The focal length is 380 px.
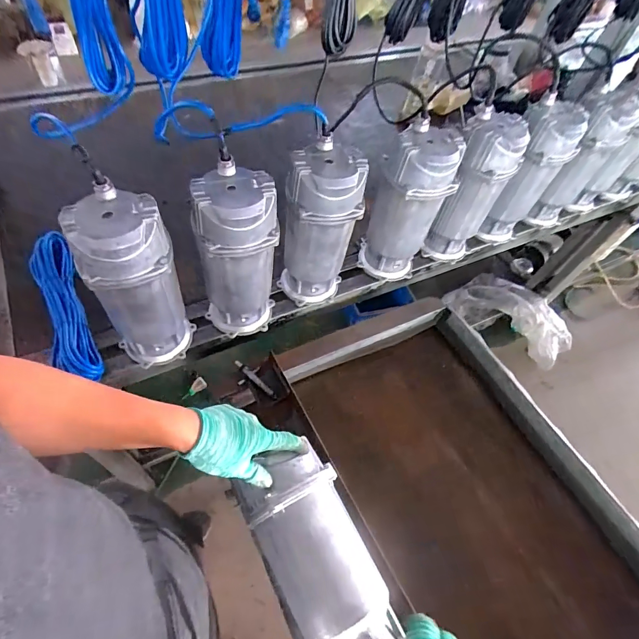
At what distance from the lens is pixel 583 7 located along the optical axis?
43.48 inches

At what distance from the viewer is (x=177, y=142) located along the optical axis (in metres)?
0.84

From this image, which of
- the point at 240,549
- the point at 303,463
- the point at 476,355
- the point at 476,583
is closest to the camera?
the point at 303,463

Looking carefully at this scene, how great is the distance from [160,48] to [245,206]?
42.7 centimetres

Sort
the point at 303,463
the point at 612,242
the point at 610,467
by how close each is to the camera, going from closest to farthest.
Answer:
the point at 303,463 < the point at 612,242 < the point at 610,467

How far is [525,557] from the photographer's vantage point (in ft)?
2.31

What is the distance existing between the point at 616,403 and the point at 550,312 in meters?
0.56

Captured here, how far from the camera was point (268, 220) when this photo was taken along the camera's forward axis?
0.56 metres

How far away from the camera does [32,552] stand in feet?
0.70

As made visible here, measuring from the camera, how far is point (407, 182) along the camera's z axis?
2.297ft

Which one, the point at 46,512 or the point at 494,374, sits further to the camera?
the point at 494,374

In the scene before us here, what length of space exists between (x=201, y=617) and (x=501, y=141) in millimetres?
859

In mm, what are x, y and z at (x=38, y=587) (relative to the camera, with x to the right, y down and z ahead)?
(-173, 165, 209)

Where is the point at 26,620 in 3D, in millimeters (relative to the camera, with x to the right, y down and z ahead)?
(-168, 172, 193)

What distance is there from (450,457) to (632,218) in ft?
4.02

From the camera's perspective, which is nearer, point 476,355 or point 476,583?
point 476,583

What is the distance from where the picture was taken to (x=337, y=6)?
0.72 m

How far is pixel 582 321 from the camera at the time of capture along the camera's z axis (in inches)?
80.70

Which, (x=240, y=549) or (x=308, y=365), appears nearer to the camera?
(x=308, y=365)

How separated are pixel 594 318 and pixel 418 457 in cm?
176.8

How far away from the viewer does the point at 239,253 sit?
575 millimetres

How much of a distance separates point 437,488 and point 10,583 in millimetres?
722

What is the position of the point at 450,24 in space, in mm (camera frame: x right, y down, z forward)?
(298, -684, 950)
